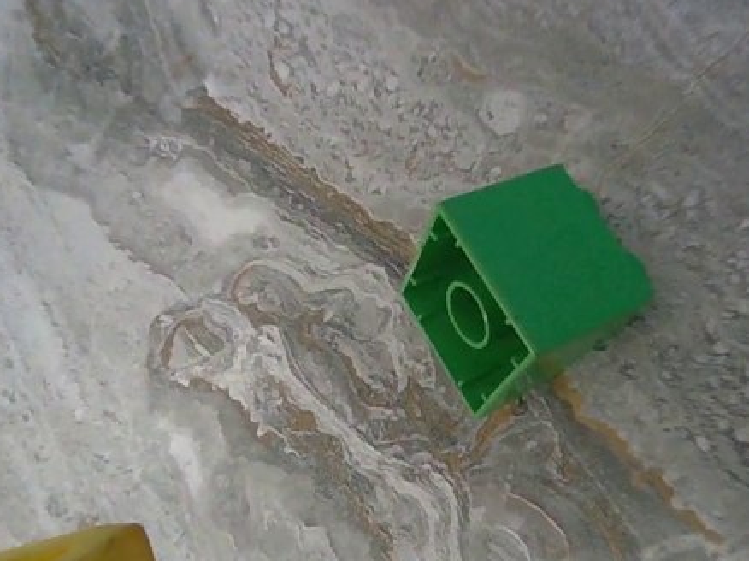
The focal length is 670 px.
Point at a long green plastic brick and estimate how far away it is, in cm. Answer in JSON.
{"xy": [518, 283], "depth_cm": 11.0}
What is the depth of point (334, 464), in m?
0.15
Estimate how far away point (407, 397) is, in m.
0.15
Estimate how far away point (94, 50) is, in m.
0.19
